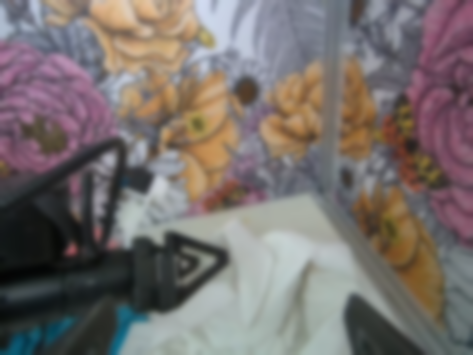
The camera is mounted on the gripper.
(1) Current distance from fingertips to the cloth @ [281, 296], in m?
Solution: The fingertips are 0.267 meters from the cloth @ [281, 296].
